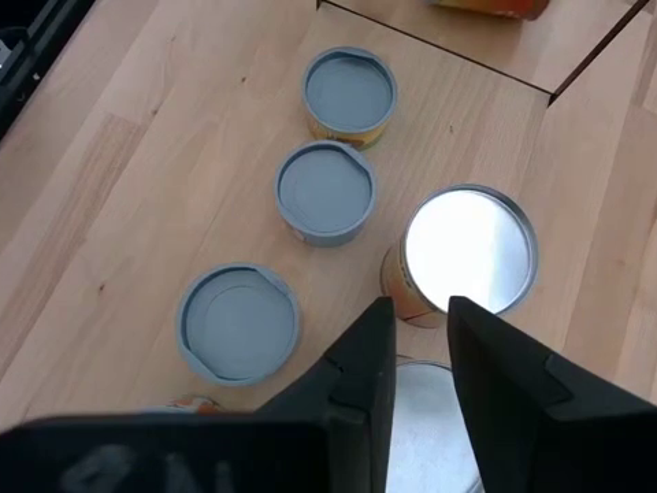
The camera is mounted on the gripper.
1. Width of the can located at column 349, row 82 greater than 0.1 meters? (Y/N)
N.
